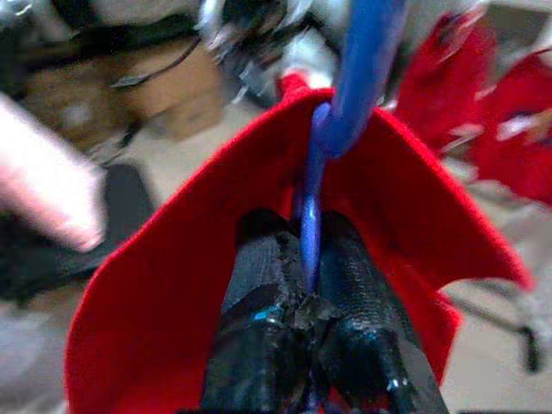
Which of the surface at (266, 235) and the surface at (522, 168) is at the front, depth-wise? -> The surface at (266, 235)
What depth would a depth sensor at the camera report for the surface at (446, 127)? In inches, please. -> 34.2 inches
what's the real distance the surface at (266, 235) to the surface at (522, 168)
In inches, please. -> 40.1 inches
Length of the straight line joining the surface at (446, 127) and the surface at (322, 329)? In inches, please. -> 37.0 inches
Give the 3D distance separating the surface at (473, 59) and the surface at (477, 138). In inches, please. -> 9.2 inches
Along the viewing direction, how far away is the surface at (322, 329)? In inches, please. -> 2.4 inches
